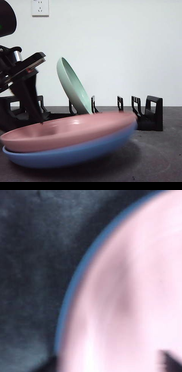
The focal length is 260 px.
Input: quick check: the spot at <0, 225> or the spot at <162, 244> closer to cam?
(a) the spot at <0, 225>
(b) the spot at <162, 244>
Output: a
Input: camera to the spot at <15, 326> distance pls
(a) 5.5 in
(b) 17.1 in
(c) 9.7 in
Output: a
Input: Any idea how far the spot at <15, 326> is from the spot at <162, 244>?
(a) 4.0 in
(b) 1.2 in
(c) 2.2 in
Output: a
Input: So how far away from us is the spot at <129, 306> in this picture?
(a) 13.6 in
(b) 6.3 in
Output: b
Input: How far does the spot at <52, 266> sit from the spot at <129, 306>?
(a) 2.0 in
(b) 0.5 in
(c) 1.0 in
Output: a
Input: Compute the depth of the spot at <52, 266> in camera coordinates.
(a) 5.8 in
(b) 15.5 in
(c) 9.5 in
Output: a
